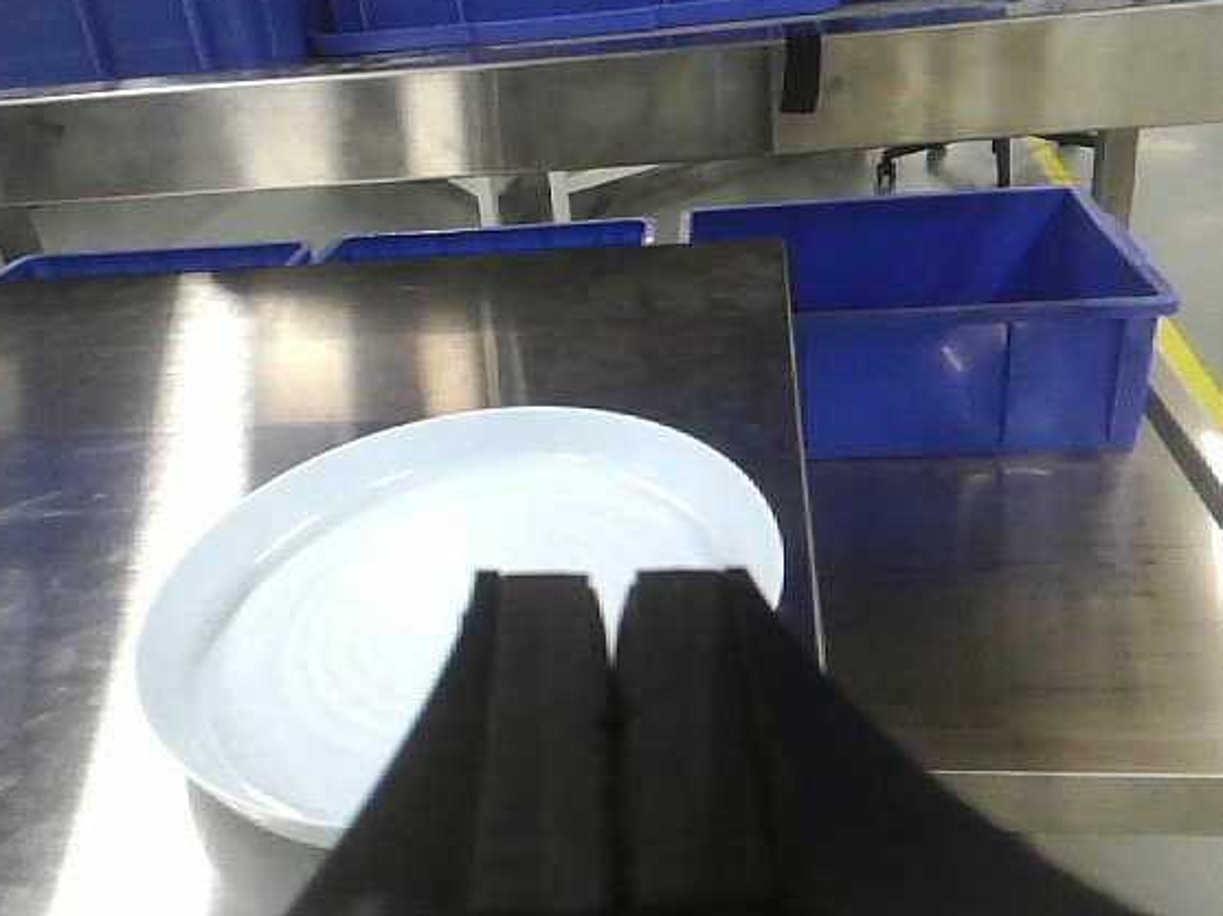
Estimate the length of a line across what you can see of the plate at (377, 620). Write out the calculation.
Physical size: about 18.0 cm
Edges: (161, 738), (704, 443)
Size in pixels = sqrt((704 - 161)^2 + (738 - 443)^2) = 618 px
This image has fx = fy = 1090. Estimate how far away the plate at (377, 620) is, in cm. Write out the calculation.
Depth = focal length * physical size / size in pixels = 1090 * 18.0 / 618 = 31.7 cm
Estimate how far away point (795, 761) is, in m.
0.083
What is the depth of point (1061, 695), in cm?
84.0
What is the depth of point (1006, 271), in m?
1.330
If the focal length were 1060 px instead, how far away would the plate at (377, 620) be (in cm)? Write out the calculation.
Depth = focal length * physical size / size in pixels = 1060 * 18.0 / 618 = 30.9 cm
